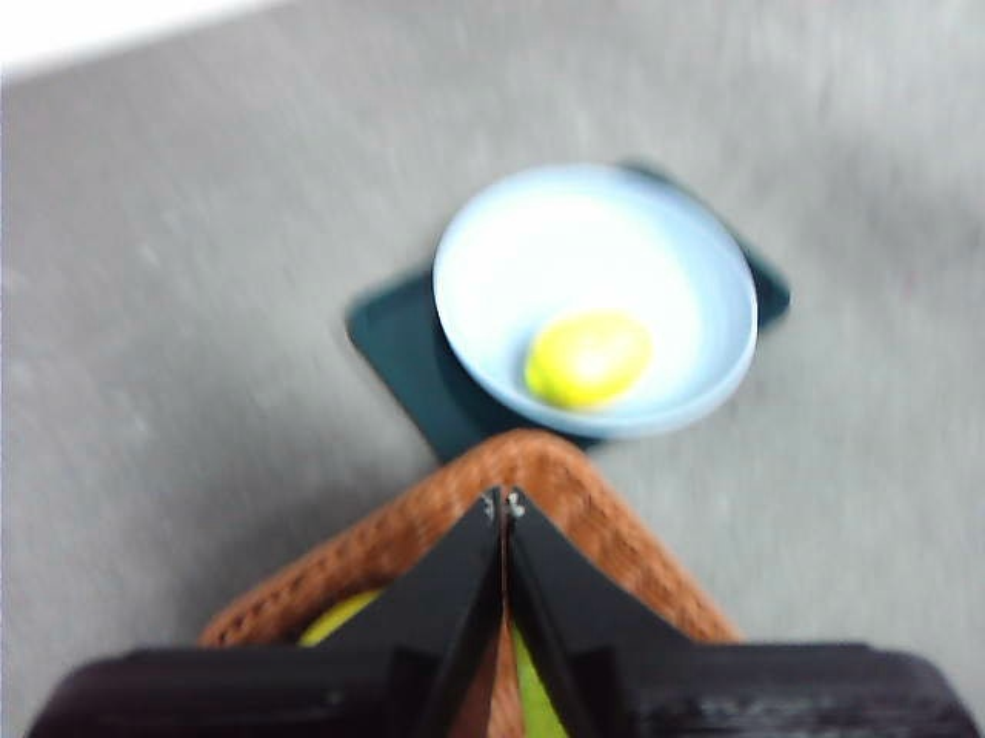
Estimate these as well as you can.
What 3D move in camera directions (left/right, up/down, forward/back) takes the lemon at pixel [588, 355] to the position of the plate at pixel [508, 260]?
1.7 inches to the left; 2.7 inches up; 3.9 inches forward

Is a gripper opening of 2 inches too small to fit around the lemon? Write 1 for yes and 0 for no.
1

